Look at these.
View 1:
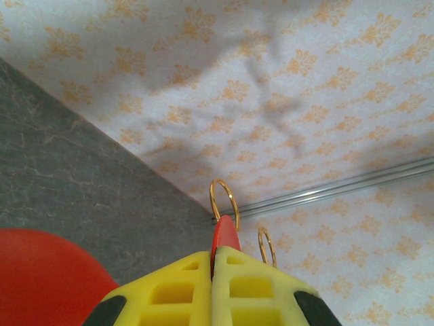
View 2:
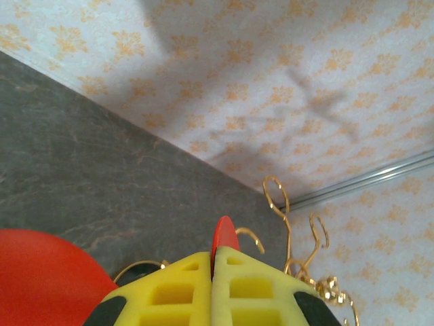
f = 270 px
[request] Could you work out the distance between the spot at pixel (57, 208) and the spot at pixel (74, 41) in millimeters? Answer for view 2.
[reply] Approx. 274 millimetres
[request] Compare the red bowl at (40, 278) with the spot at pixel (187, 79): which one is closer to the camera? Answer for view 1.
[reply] The red bowl at (40, 278)
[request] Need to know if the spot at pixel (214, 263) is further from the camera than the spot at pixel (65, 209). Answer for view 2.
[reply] No
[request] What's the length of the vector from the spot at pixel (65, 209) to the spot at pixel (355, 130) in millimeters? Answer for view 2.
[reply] Approx. 664 millimetres
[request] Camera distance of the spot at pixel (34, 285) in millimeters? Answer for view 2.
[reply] Approx. 119 millimetres
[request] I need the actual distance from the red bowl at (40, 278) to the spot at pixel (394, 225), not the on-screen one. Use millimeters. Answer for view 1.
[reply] Approx. 834 millimetres
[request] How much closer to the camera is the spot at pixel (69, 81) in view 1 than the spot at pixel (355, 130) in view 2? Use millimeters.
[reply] 222 millimetres
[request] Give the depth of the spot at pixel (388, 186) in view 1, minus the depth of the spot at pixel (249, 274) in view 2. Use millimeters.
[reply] 695 millimetres
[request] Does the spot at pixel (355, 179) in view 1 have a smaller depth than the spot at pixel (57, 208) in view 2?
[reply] No
